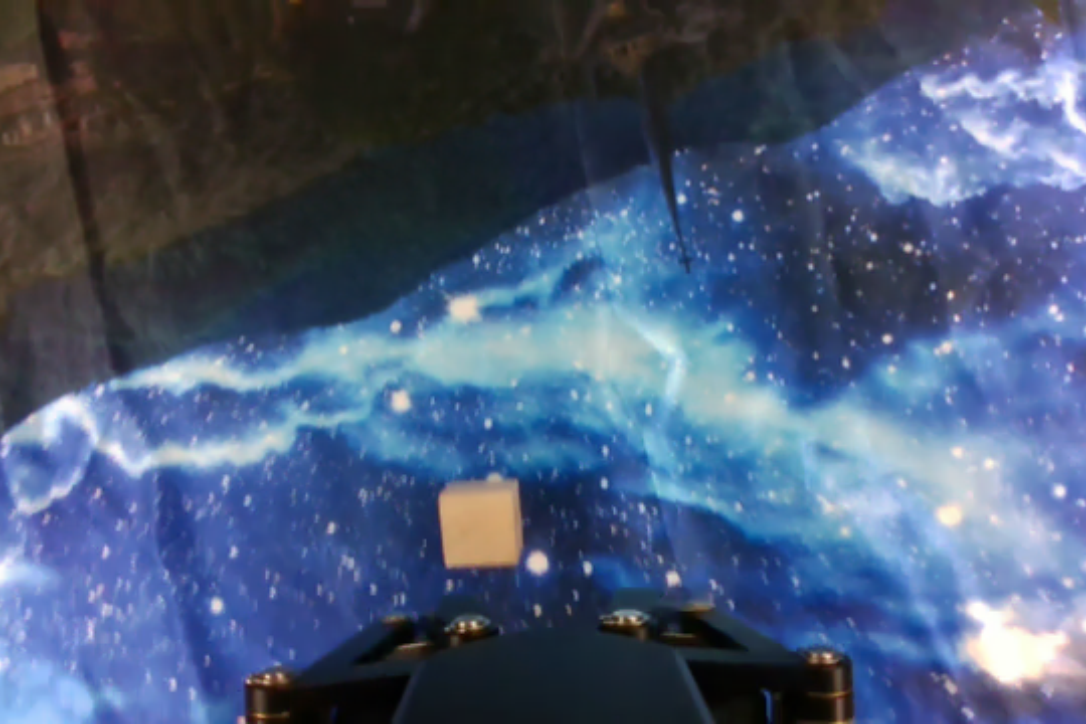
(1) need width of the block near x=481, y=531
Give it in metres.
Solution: 0.033
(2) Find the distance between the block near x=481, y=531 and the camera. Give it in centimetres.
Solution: 37.3
